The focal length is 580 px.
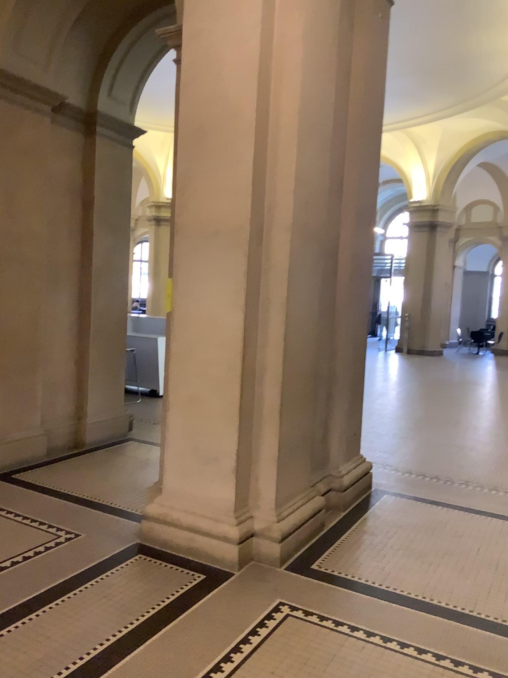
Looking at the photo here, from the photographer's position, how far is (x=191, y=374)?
139 inches

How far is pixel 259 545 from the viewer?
11.2ft

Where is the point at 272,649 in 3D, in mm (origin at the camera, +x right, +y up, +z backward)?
(84, -1384, -2603)

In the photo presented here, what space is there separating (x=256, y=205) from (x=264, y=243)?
0.23m

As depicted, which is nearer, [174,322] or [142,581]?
[142,581]

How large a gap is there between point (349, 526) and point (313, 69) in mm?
3000

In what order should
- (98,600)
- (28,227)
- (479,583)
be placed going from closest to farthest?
(98,600) → (479,583) → (28,227)

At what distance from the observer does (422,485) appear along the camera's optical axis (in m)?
4.90

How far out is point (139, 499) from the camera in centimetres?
426

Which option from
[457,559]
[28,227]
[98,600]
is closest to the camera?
[98,600]

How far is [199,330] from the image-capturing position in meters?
3.48

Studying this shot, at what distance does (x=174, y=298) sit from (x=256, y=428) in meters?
0.94

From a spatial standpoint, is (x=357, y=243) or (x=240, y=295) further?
(x=357, y=243)

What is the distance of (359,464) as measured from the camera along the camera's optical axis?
185 inches

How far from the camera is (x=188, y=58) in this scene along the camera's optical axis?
3.46 m

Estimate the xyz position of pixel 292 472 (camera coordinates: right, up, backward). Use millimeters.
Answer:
(245, -861, -3753)

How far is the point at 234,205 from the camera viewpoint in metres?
3.33

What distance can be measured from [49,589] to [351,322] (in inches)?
107

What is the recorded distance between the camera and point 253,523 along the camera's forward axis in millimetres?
3431

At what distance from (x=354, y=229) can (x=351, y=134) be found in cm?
69

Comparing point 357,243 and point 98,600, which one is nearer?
point 98,600

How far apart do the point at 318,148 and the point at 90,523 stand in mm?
2824

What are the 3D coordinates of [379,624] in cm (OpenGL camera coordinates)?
(60, -138, -281)
